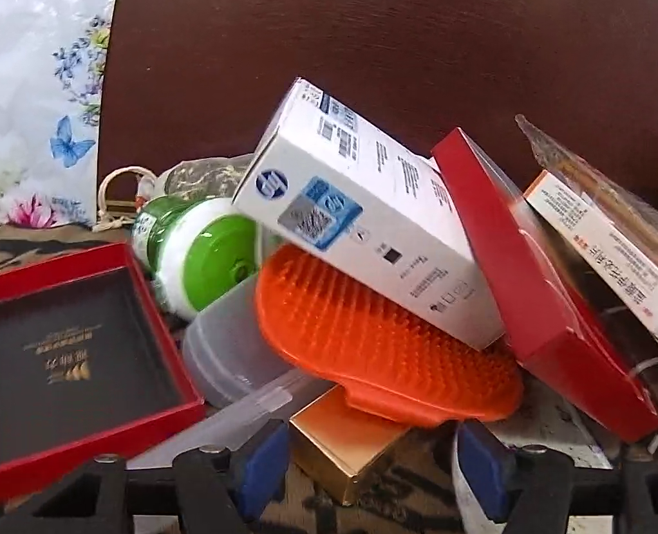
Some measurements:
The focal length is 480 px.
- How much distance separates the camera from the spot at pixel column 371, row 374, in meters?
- About 0.148 m.
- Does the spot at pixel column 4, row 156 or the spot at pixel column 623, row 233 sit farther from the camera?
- The spot at pixel column 4, row 156.
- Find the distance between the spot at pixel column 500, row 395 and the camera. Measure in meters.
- About 0.160 m.
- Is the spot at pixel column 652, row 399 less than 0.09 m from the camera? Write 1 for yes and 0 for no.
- 0
